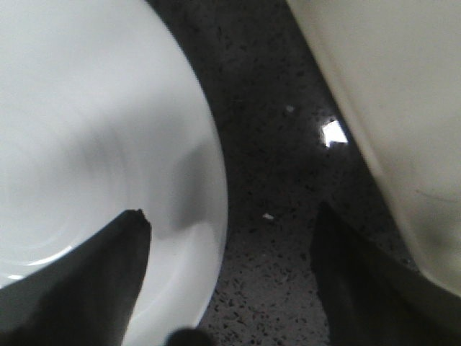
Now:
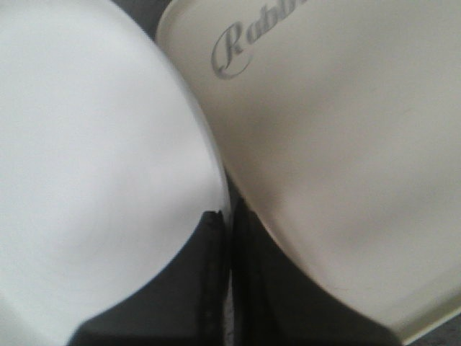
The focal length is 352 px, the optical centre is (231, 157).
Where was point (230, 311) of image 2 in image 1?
moved
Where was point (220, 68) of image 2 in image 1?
out of view
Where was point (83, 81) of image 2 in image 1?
out of view
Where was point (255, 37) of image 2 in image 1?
out of view
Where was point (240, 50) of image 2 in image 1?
out of view
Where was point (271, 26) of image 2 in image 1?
out of view
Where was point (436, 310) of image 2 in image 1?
out of view
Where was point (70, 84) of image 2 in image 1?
out of view
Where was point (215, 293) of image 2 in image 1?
on the gripper
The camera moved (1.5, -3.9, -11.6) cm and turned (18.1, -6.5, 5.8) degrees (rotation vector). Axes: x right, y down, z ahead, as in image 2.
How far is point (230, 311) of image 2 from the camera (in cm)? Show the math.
Match in image 1: it moved, so can't triangulate
Depth by eye ~ 9.6 cm
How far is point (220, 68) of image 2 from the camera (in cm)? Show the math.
Match in image 1: out of view, so can't triangulate
Depth by eye ~ 24.4 cm
